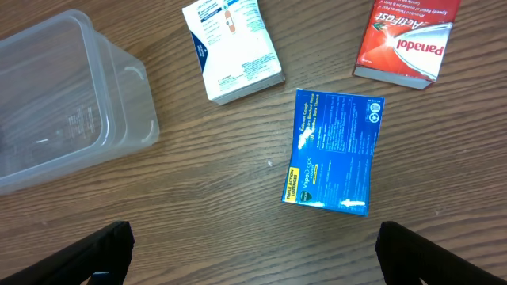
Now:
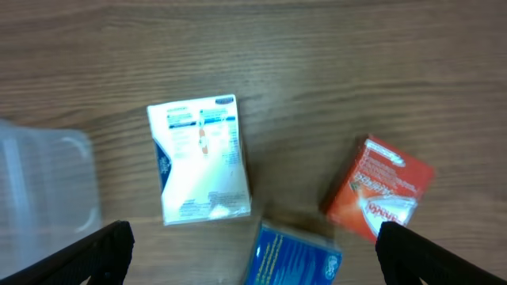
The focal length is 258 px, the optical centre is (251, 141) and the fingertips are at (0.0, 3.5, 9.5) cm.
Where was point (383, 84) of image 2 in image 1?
out of view
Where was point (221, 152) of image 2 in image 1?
[246, 24]
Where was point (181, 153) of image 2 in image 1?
[213, 38]
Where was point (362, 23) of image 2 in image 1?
out of view
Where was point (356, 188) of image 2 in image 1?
[382, 29]
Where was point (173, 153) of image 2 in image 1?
[206, 41]
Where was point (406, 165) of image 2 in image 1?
out of view
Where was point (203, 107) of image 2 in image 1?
out of view
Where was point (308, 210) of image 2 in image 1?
[343, 78]
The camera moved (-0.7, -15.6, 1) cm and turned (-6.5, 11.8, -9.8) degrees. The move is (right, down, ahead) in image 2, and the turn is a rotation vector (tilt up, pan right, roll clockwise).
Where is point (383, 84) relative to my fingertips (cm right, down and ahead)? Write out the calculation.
Same point in image 1: out of view, so can't triangulate
Estimated depth: about 25.7 cm
Right of the camera = (x - centre x) * depth / focal length = (383 - 251) * 25.7 / 258 = 13.1 cm
Down from the camera = (y - centre y) * depth / focal length = (84 - 141) * 25.7 / 258 = -5.7 cm
From the fingertips = (right, down, depth) - fingertips = (13.1, -5.7, 25.7) - (0.0, 3.5, 9.5) = (13.1, -9.2, 16.2) cm
Between the fingers? no
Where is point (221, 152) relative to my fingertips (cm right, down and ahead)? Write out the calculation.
Same point in image 1: (246, 24)
Lens distortion: small
Corrected for the turn = (246, 24) rotated by (6.5, -11.8, 9.8) degrees = (215, -20)
Shift in y = -20 - 152 = -172 px
Pixels from centre = -20 - 141 = -161 px
Depth = (focal length * move down - pixels from centre * move ahead) / shift = (258 * (-15.6) - (-161) * 1) / (-172) = (-4024.8 - (-161)) / (-172) = -3863.8 / (-172) = 22.5 cm
Right of the camera = (x - centre x) * depth / focal length = (221 - 251) * 22.5 / 258 = -2.6 cm
Down from the camera = (y - centre y) * depth / focal length = (152 - 141) * 22.5 / 258 = 1.0 cm
From the fingertips = (right, down, depth) - fingertips = (-2.6, 1.0, 22.5) - (0.0, 3.5, 9.5) = (-2.6, -2.5, 13.0) cm
Between the fingers? no
